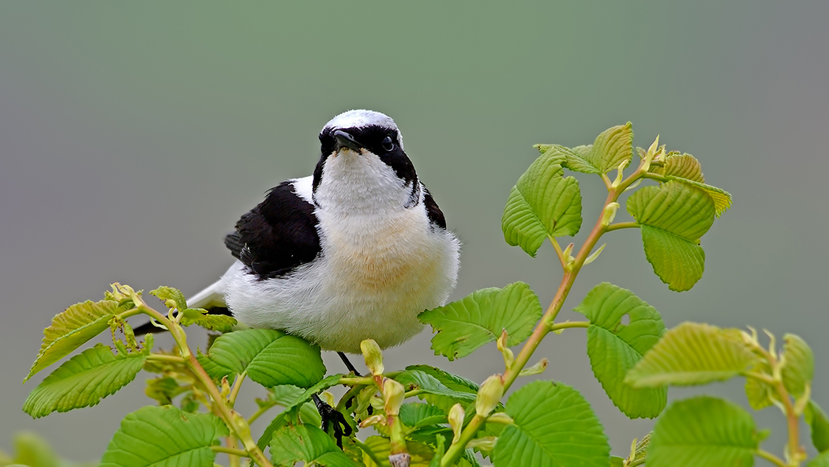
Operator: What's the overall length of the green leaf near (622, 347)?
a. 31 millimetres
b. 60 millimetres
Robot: a
